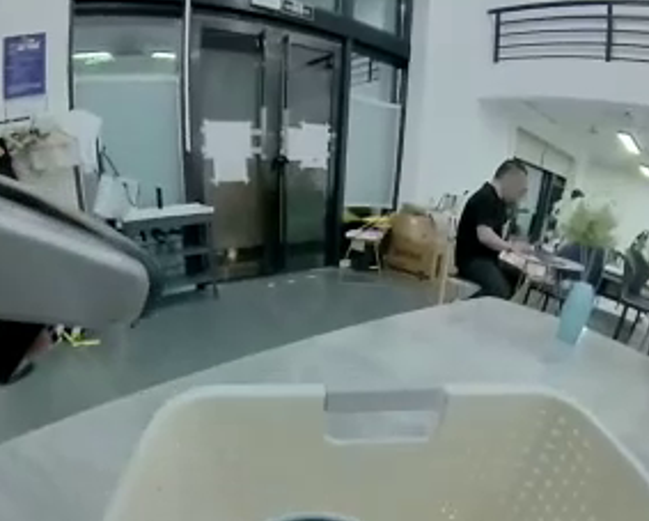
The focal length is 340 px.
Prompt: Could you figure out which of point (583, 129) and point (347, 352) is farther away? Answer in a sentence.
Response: Between point (583, 129) and point (347, 352), the object deeper in the scene is point (583, 129).

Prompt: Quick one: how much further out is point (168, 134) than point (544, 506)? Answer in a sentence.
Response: Along the optical axis, point (168, 134) is offset behind point (544, 506) by 9.1 ft.

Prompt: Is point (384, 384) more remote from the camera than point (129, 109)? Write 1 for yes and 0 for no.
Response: 0

